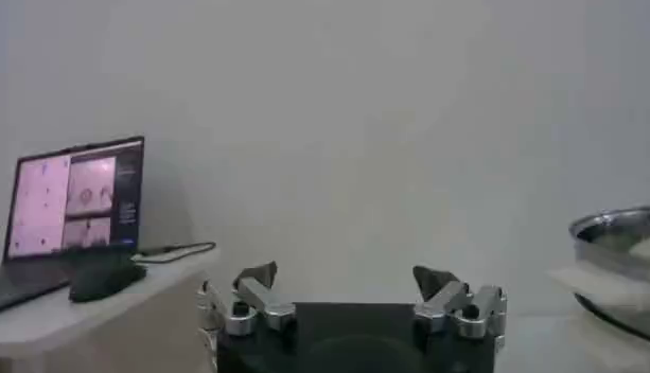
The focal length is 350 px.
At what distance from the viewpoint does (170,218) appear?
0.84 metres

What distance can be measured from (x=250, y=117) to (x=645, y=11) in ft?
2.42

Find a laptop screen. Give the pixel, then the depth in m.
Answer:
(77,197), 0.766 m

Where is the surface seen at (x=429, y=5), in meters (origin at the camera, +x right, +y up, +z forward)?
(0.202, 0.348, 0.665)

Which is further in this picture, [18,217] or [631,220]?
[18,217]

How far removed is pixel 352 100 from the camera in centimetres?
71.7

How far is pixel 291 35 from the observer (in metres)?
0.74

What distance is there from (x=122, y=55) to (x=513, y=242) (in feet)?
3.18

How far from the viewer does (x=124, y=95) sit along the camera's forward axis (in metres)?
0.85

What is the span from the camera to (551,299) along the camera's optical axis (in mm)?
652

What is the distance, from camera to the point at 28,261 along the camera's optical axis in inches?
30.30

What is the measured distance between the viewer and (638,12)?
574 millimetres

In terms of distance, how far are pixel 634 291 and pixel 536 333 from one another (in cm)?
36.0

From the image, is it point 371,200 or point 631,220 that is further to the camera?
point 371,200

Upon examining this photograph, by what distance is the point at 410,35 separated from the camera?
0.68 metres

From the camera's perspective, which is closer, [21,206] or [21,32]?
[21,206]

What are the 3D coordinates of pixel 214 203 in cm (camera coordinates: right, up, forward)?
(-25.5, -4.0, 81.2)

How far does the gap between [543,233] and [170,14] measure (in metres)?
0.93
